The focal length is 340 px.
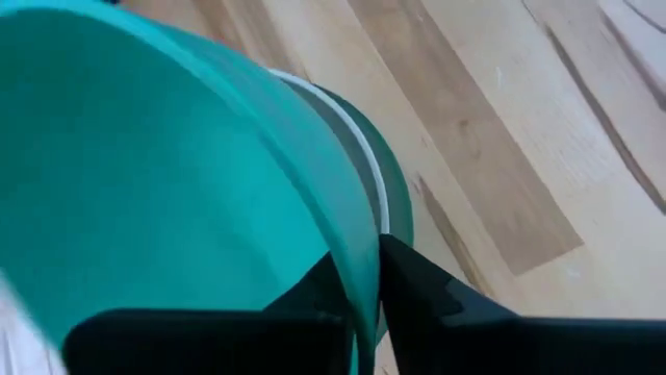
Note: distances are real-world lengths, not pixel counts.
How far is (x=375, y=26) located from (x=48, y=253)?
0.765ft

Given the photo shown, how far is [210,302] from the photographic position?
0.479ft

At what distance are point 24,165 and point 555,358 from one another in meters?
0.156

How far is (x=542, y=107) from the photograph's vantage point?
21.3cm

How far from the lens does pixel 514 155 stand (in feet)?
0.700

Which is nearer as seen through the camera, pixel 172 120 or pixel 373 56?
pixel 172 120

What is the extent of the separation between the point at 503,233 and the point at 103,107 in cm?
21.4

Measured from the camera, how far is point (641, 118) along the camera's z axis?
20.0 centimetres

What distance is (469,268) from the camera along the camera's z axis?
0.210 metres

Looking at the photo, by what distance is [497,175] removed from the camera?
214 millimetres

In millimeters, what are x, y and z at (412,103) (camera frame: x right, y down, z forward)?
(53, -60, 233)

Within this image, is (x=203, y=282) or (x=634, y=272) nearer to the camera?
(x=203, y=282)

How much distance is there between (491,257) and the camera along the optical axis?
0.208 m

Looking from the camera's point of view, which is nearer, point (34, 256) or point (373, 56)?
point (34, 256)

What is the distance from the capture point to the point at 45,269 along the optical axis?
4.95 inches

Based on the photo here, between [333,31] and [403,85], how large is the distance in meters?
0.070

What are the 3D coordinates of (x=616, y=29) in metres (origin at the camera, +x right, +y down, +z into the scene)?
(0.176, -0.101, 0.210)

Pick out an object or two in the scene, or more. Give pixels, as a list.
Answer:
- white bowl [373,172]
